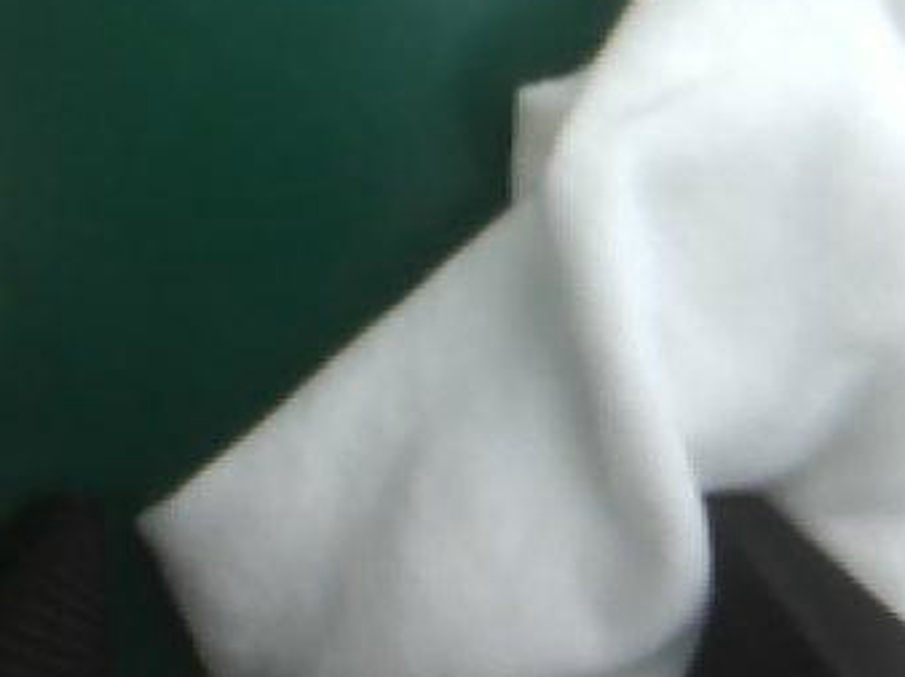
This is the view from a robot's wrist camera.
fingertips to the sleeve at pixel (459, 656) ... 1.2cm
